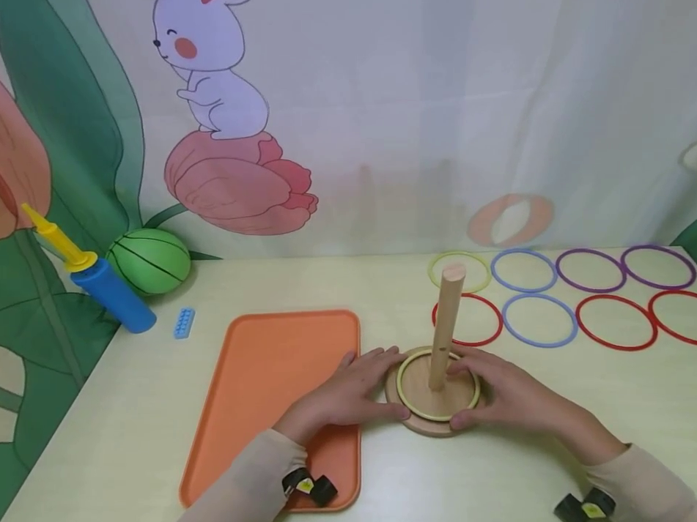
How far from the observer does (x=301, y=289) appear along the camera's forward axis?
27.12 inches

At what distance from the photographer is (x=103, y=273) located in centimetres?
58.1

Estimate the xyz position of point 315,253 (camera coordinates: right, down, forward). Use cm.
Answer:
(-6.4, -1.6, 73.9)

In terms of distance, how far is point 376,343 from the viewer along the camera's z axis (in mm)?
596

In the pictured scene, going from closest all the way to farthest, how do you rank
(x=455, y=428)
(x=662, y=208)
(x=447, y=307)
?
(x=447, y=307), (x=455, y=428), (x=662, y=208)

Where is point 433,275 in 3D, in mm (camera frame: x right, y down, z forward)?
(156, 30, 688)

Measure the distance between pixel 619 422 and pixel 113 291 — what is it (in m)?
0.743

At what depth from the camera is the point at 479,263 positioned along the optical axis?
68.3 centimetres

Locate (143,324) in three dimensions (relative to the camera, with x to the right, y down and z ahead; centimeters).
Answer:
(-35.1, 12.1, 66.3)

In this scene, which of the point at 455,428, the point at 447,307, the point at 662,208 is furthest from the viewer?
the point at 662,208

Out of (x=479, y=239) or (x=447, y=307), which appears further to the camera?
(x=479, y=239)

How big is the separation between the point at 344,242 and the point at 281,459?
1.354 feet

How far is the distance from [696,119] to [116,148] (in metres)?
0.800

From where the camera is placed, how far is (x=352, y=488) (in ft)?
1.447

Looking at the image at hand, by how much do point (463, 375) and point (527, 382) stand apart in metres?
0.093

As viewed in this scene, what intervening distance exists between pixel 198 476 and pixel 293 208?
435 mm

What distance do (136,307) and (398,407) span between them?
1.518ft

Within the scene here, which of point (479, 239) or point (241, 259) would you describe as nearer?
point (479, 239)

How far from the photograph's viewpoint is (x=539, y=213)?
0.624 metres

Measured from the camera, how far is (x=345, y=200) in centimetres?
61.4

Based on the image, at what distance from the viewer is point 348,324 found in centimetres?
61.7

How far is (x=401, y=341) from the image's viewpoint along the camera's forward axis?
597 millimetres
